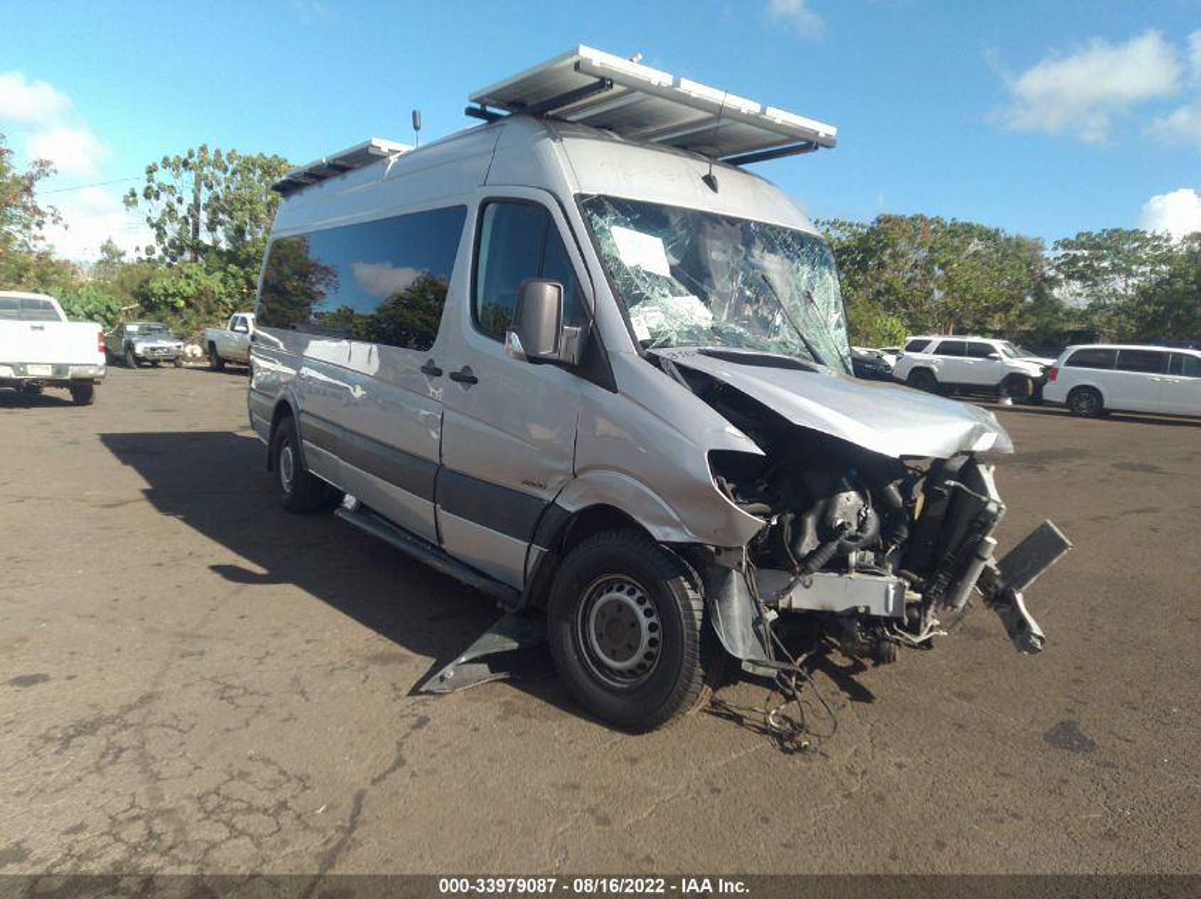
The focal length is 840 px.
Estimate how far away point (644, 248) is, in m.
4.094
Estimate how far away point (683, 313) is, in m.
4.145
